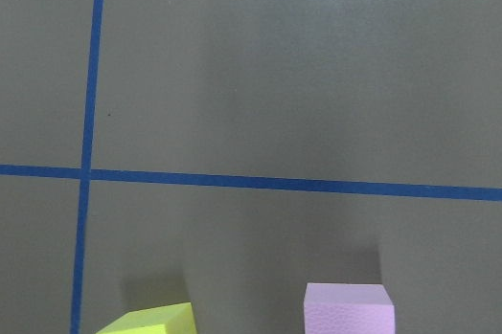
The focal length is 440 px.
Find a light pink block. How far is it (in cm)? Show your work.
Pixel: (350, 318)
Opposite edges: (305, 329), (394, 329)
Size in pixels = 394 - 305 = 89 px
Actual size ~ 6.0 cm
Depth = focal length * actual size / size in pixels = 440 * 6.0 / 89 = 29.7 cm
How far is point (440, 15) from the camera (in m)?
0.37
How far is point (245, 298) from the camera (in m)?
0.38
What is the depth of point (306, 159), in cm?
38.1
